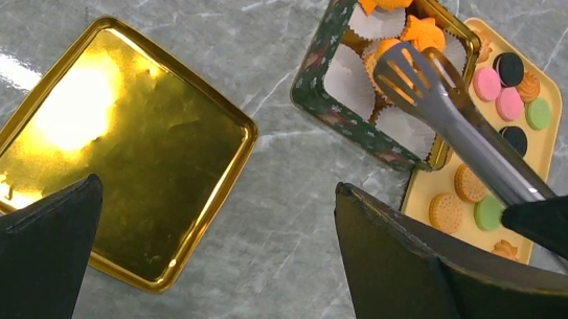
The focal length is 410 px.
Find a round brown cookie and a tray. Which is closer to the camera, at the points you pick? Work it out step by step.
Round brown cookie: pixel (447, 205), depth ≈ 47.1 cm
Tray: pixel (119, 112), depth ≈ 34.5 cm
Compare the depths: 34.5 < 47.1
Answer: tray
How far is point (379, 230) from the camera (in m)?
0.103
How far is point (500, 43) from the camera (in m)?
0.541
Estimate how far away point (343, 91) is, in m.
0.420
